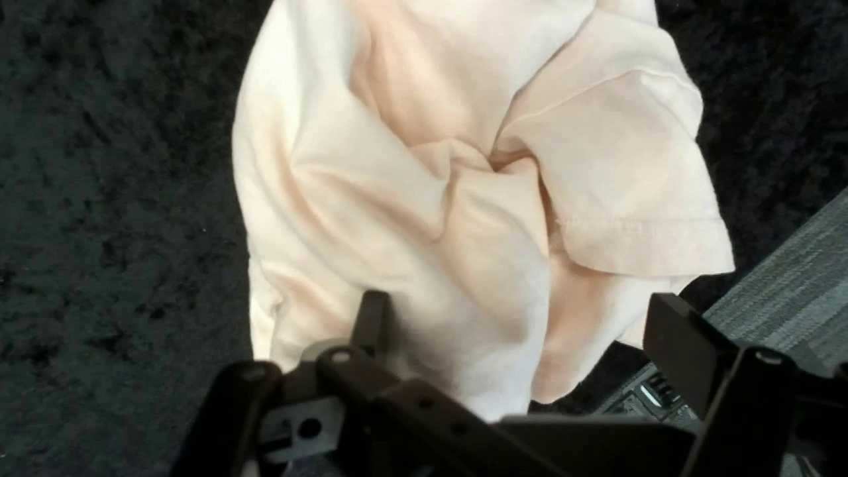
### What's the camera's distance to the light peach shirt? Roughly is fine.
7 inches

